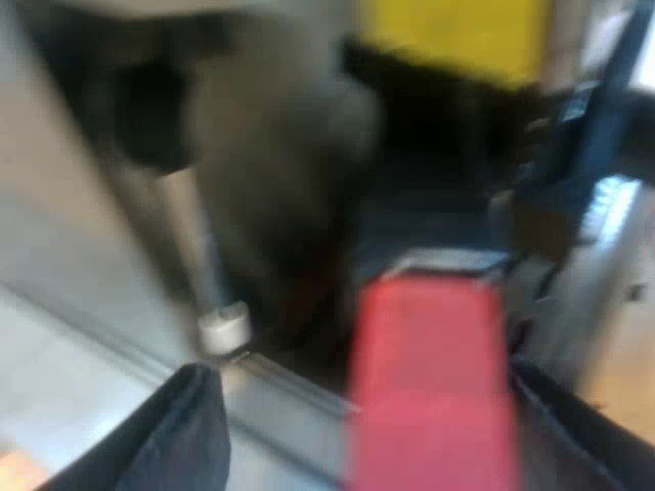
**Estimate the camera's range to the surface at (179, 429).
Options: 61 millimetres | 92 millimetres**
92 millimetres

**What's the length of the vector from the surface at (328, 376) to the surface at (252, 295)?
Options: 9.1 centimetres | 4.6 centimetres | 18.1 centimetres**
4.6 centimetres

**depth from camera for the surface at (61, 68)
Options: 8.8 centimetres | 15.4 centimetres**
15.4 centimetres

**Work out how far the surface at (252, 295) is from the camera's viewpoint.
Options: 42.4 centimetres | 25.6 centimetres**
25.6 centimetres

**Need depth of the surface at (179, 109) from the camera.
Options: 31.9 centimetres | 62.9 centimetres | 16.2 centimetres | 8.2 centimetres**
16.2 centimetres

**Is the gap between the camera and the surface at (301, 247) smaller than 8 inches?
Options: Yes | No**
No

